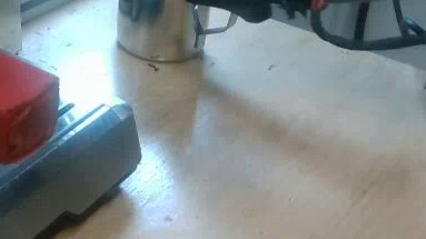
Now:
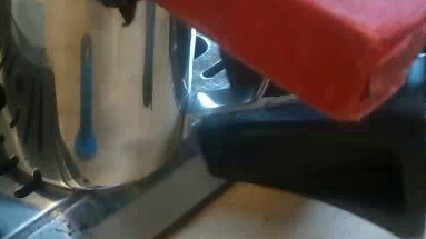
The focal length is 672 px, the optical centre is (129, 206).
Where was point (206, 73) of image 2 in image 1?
hidden
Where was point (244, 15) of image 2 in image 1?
out of view
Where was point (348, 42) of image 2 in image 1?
out of view
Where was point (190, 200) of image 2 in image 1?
out of view
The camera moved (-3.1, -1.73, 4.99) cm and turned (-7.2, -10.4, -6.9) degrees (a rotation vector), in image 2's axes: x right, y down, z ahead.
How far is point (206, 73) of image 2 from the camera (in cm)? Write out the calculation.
Match in image 1: hidden, so can't triangulate
Depth by eye ~ 31.2 cm
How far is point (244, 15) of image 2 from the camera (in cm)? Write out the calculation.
Match in image 1: out of view, so can't triangulate
Depth by eye ~ 10.7 cm
